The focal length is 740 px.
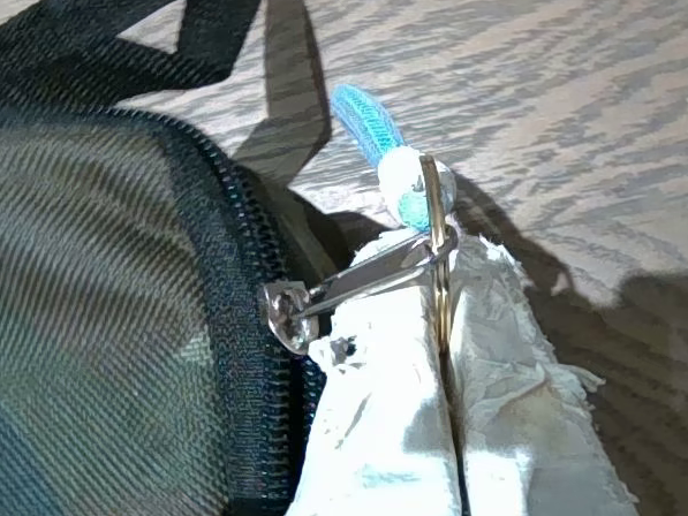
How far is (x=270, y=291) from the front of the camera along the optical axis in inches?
4.31

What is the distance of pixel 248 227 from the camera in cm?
12.1

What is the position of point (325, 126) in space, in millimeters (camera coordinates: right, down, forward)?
(-7, -54, 310)

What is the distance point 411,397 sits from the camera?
83 millimetres

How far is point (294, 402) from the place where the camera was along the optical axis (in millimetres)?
120

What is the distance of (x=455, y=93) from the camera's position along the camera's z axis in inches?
11.82

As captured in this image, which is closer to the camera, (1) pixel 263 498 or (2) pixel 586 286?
(1) pixel 263 498

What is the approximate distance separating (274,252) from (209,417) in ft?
0.09

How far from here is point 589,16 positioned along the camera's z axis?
0.29 meters

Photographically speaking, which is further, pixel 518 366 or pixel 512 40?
pixel 512 40

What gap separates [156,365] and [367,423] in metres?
0.05

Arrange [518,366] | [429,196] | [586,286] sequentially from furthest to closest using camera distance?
1. [586,286]
2. [429,196]
3. [518,366]

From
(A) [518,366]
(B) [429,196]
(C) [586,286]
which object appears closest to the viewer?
(A) [518,366]

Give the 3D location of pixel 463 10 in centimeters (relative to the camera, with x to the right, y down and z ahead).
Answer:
(4.8, -9.9, 30.3)

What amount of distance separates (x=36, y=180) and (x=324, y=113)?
7.54 inches

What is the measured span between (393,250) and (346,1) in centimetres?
22.8

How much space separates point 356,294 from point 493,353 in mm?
22

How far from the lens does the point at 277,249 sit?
4.75 inches

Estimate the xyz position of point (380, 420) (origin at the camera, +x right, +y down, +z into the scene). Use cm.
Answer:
(0.4, 1.8, 8.1)

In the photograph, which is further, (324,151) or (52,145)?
(324,151)

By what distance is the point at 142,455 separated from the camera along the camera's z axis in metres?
0.12

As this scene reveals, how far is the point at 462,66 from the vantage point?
30.1cm
